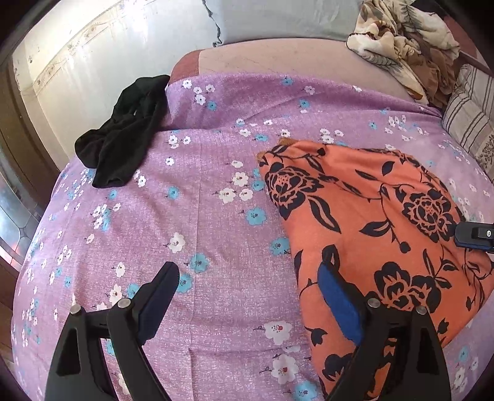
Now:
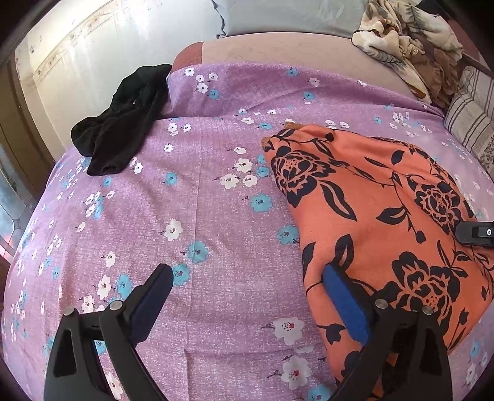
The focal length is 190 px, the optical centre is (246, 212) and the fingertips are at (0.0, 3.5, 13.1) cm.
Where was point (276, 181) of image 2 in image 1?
[270, 195]
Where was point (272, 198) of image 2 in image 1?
[266, 211]
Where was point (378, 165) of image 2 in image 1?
[366, 178]
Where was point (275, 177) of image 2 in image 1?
[269, 191]
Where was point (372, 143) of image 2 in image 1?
[362, 155]
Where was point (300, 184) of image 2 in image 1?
[290, 199]
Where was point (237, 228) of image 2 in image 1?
[233, 240]
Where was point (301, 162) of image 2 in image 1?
[292, 178]
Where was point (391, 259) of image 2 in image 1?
[373, 270]
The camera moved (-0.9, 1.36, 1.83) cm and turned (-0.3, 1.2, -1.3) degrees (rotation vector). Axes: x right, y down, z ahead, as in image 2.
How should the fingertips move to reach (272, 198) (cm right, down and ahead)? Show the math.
In image 1: (266, 211)
Lens distortion: too large to triangulate
Estimated depth: about 19.9 cm
Right of the camera = (x - centre x) * depth / focal length = (272 - 246) * 19.9 / 190 = 2.7 cm
Down from the camera = (y - centre y) * depth / focal length = (198 - 212) * 19.9 / 190 = -1.5 cm
From the fingertips = (right, down, depth) - fingertips = (2.7, -1.5, 19.9) - (0.0, 3.5, 13.1) = (2.7, -5.0, 6.8) cm
Between the fingers? no
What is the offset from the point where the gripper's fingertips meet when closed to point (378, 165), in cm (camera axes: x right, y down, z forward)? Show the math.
In image 1: (366, 178)
Lens distortion: too large to triangulate
Estimated depth: about 16.0 cm
Right of the camera: about 13.9 cm
Down from the camera: about -4.9 cm
From the fingertips = (right, down, depth) - fingertips = (13.9, -4.9, 16.0) - (0.0, 3.5, 13.1) = (13.9, -8.4, 2.9) cm
Between the fingers? no
